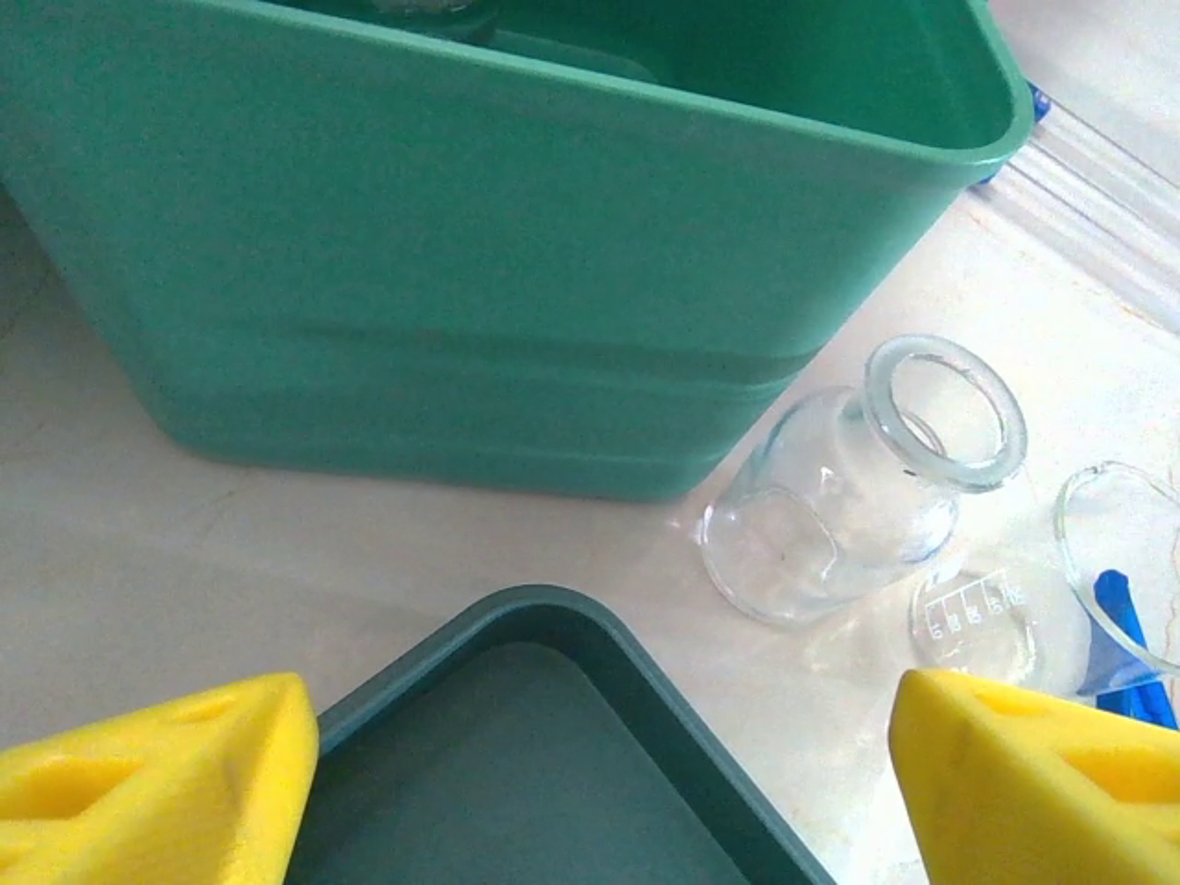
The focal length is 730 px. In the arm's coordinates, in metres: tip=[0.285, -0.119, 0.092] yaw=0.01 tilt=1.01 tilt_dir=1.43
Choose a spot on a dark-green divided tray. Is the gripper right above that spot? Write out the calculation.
Dark-green divided tray: pixel (526, 751)
Where the gripper would land: (525, 780)
Gap right in the picture ≈ 0.000 m
Gap up in the picture ≈ 0.006 m
Picture right, in the arm's axes = (cos(yaw), sin(yaw)) = (cos(0.01), sin(0.01)) = (1.000, 0.010)
Picture up, in the arm's axes = (-sin(yaw), cos(yaw)) = (-0.010, 1.000)
Move = gap right × picture right + gap up × picture up = 0.000 × (1.000, 0.010) + 0.006 × (-0.010, 1.000) = (0.000, 0.006) m
New position = tip + move = (0.285, -0.119) + (0.000, 0.006) = (0.285, -0.113) m
Distance to move = √(0.000² + 0.006²) = 0.006 m
Lined up (within 0.02 m)? 0.006 < 0.02, so yes
